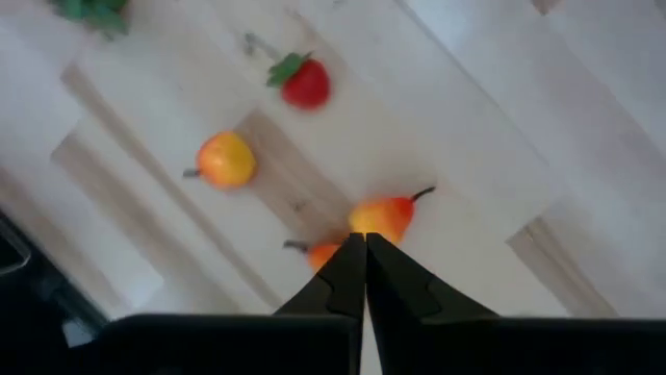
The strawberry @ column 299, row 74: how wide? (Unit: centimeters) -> Probably around 3.1 cm.
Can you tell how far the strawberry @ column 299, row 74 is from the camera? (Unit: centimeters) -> Approximately 17.3 cm.
